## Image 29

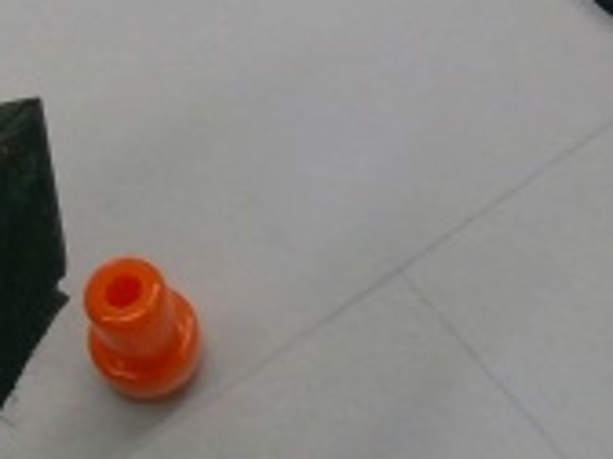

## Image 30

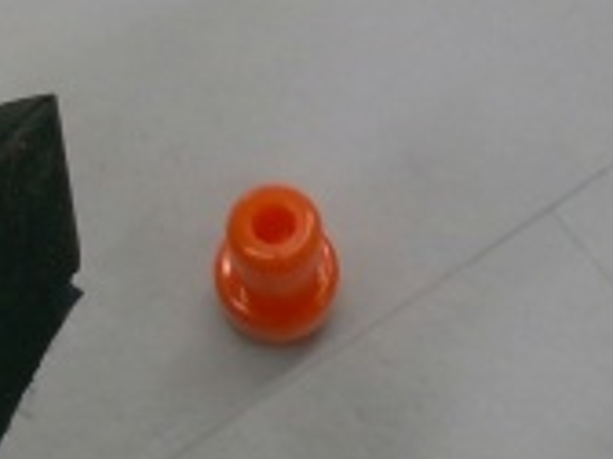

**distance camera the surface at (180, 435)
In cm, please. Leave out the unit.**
16.4

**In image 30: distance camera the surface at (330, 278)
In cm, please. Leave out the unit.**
16.4

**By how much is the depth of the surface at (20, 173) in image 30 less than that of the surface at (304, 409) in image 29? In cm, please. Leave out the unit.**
10.1

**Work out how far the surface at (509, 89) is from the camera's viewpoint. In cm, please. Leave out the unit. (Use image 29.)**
24.0

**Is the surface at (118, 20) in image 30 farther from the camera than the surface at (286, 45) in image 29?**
nope

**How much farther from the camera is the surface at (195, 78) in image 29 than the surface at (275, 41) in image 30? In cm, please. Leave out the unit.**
3.7

